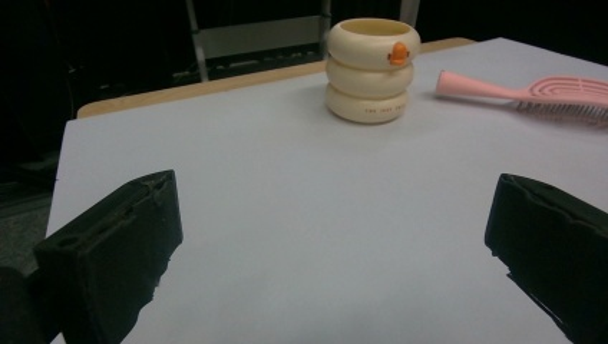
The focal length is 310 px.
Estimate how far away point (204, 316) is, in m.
0.188
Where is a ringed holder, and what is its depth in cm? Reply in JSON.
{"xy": [373, 69], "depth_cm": 32.8}
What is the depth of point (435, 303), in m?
0.195
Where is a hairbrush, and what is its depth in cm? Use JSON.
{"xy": [535, 93], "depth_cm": 38.0}
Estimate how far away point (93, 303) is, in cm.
5.7
